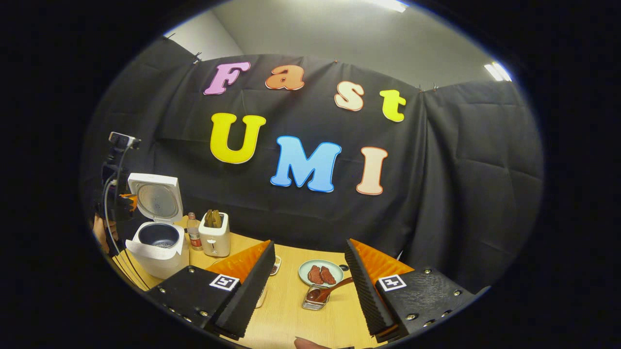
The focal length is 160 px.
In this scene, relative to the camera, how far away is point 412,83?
0.840 meters

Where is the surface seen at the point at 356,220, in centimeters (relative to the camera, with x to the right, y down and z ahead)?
(26.0, 27.9, 83.4)

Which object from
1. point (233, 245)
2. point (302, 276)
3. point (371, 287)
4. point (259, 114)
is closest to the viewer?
point (371, 287)

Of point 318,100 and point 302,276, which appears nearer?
point 302,276

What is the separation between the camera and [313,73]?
2.486ft

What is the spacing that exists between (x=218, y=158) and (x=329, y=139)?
610mm

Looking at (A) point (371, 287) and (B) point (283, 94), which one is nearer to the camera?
(A) point (371, 287)

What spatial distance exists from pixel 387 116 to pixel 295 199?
79.1cm

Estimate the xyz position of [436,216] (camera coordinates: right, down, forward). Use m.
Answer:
(0.641, 0.225, 0.584)

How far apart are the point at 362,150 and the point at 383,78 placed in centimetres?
68.2

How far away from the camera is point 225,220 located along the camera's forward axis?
1.999ft

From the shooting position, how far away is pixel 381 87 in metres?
0.812

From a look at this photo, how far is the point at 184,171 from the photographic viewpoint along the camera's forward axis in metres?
0.700

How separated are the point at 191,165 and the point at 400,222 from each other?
127.9cm

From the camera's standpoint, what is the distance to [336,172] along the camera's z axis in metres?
0.811

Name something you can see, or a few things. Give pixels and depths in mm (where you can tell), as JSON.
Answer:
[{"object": "rice cooker", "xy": [157, 242]}, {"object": "plate", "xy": [320, 272], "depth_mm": 540}, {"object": "table", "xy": [291, 310]}]

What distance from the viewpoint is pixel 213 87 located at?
0.649 m

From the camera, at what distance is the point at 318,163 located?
0.801m
